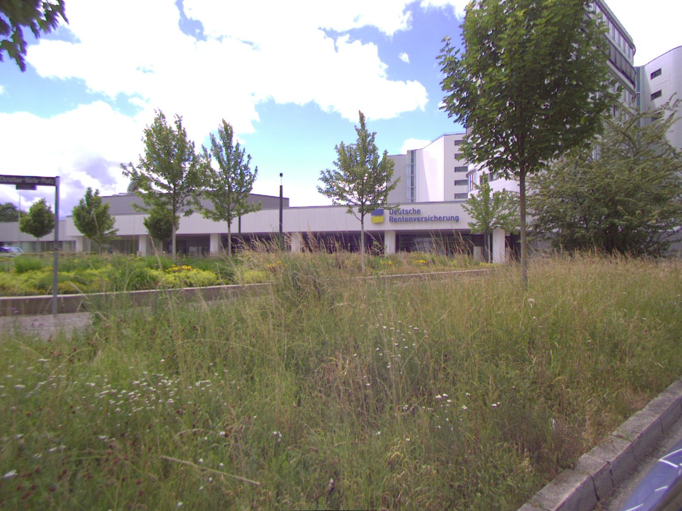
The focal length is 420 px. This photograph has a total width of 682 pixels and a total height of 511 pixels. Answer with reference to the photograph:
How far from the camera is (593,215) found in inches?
578

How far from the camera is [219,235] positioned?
46928 millimetres

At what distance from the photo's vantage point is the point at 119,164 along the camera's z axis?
54.3 ft

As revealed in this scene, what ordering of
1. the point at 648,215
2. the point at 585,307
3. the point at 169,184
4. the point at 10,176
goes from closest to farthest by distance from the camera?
the point at 585,307
the point at 10,176
the point at 648,215
the point at 169,184

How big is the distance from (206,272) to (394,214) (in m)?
28.7

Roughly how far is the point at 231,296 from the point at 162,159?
1238 centimetres

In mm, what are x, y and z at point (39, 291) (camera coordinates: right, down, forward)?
(-7004, 816, 9701)

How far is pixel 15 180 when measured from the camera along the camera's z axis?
9043 mm

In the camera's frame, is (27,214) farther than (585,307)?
Yes

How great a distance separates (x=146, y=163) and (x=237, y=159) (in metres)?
4.64

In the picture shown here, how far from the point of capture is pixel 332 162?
18.6m

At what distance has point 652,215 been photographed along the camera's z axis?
43.0 ft

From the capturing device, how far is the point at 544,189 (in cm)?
1409

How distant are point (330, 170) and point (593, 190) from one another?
991 centimetres

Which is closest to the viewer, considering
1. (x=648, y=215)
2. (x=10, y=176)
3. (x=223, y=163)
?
(x=10, y=176)

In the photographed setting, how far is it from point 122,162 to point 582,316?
56.6 feet

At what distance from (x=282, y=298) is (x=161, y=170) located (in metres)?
13.6

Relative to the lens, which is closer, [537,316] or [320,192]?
[537,316]

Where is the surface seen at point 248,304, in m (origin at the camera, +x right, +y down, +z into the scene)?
(-1.10, 0.56, 5.03)

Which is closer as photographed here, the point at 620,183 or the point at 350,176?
the point at 620,183

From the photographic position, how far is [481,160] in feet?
31.4

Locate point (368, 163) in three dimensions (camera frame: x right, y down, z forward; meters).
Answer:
(1.19, -3.91, 18.64)

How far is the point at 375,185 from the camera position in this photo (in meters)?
18.8
